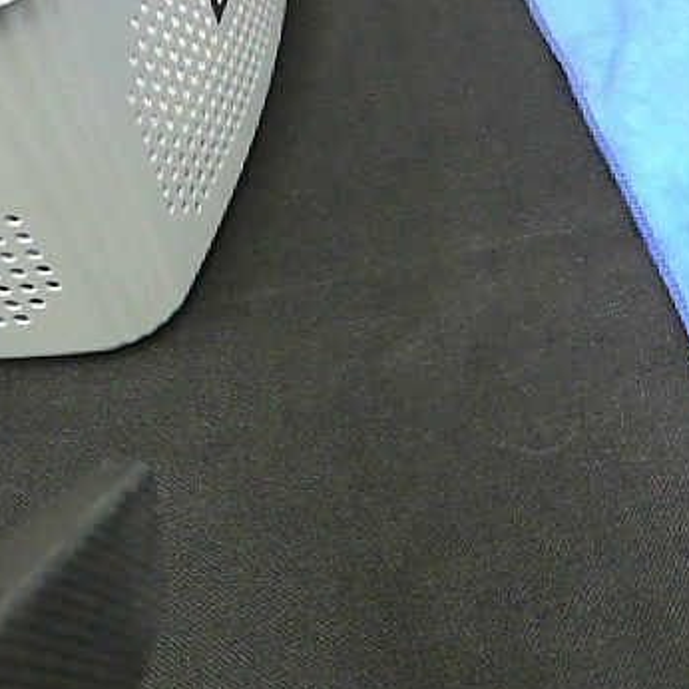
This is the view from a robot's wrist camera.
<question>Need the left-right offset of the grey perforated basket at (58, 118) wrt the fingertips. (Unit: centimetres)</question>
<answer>left: 13.6</answer>
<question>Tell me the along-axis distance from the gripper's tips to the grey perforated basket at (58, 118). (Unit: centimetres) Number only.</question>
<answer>24.5</answer>
